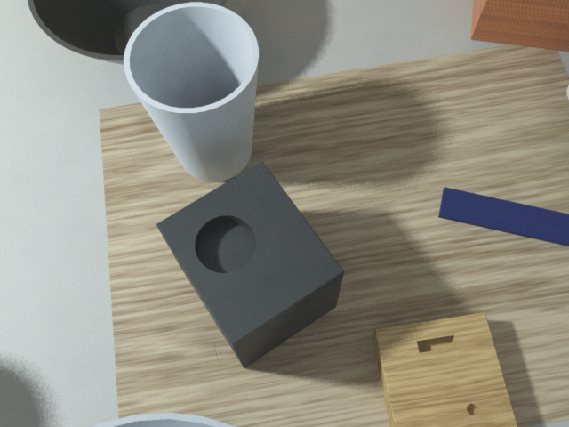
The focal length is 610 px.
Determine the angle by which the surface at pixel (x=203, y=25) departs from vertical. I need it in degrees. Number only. 6
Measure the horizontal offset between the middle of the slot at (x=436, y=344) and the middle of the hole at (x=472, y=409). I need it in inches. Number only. 1.5
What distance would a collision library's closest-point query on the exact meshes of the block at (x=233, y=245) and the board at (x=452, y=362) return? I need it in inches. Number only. 1.1
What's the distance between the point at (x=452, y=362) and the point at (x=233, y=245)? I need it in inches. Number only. 5.4
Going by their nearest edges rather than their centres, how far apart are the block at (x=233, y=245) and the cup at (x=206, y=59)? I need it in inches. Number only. 1.1
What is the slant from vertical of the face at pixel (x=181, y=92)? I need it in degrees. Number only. 6
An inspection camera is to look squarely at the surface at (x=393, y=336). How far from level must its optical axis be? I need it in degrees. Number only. 90
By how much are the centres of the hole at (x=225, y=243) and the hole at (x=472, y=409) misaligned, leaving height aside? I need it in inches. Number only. 5.9
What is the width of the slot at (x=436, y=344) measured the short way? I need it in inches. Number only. 0.3
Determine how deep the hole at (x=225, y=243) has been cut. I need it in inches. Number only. 0.4
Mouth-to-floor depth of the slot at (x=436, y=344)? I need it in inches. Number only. 0.3
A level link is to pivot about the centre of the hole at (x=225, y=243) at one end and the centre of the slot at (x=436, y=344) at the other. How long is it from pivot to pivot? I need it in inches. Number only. 4.8
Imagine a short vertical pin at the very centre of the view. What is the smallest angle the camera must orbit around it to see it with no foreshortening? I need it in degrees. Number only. 67
